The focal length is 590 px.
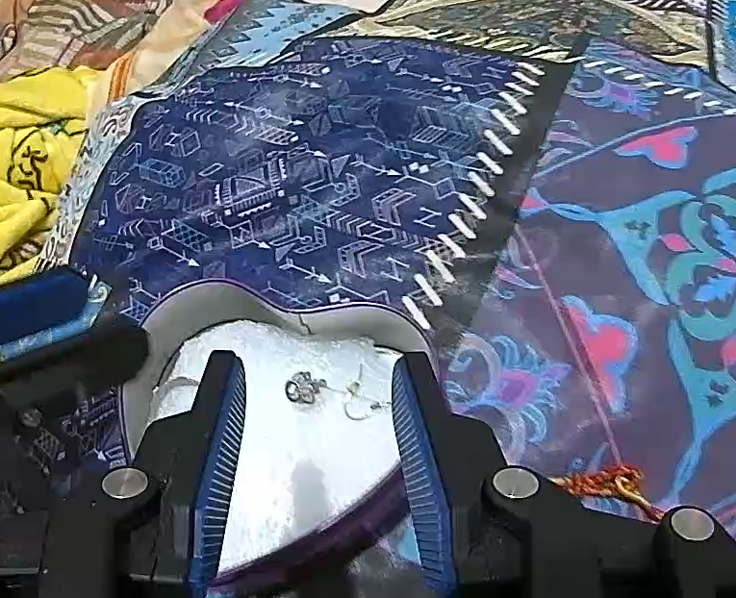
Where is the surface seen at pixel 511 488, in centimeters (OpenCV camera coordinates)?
(2.0, 2.7, 8.0)

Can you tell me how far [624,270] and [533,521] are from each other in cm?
14.4

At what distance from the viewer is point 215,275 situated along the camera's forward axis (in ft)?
0.766

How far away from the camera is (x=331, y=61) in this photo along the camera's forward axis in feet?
0.886

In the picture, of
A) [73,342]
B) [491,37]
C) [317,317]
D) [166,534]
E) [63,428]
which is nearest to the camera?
[166,534]

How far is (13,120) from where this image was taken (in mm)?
417

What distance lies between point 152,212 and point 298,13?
19.7cm

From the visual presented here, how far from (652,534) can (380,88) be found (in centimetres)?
22.2

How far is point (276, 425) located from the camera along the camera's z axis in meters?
0.175

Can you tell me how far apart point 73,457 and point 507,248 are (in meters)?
0.180

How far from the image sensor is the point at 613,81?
23.7 cm

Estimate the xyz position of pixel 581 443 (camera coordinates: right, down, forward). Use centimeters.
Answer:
(7.0, 4.8, 18.3)

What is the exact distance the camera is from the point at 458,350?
0.673 feet

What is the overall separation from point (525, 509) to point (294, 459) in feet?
0.335

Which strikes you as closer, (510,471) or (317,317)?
(510,471)

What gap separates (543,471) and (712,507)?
6.2cm

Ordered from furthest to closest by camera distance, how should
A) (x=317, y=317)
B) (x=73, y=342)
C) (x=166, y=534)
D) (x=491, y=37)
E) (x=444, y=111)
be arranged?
(x=491, y=37) → (x=444, y=111) → (x=317, y=317) → (x=73, y=342) → (x=166, y=534)

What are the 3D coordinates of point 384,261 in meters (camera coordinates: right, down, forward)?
(0.006, -0.014, 0.222)

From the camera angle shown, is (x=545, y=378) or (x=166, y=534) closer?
(x=166, y=534)

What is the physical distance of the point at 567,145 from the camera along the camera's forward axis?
221 millimetres

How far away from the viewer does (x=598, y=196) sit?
0.683ft

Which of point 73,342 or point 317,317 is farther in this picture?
point 317,317

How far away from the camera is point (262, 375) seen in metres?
0.184
